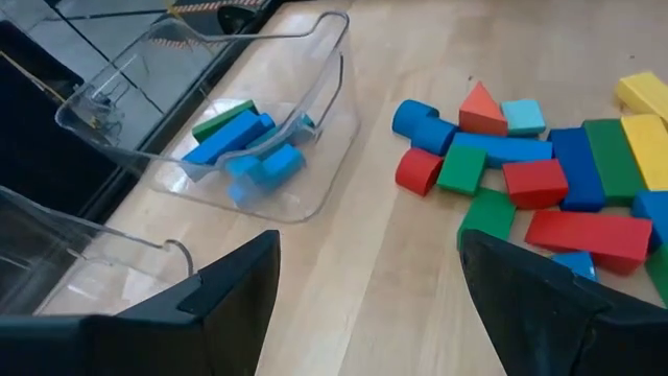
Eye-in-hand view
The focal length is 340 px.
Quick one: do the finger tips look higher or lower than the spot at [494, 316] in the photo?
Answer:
Higher.
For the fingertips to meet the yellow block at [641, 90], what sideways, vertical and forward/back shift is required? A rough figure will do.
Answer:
233 mm to the right, 40 mm up and 184 mm forward.
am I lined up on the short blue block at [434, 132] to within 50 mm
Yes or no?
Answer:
no
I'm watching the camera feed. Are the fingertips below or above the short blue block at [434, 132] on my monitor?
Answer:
Below.
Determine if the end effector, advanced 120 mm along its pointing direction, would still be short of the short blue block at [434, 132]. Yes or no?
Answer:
yes
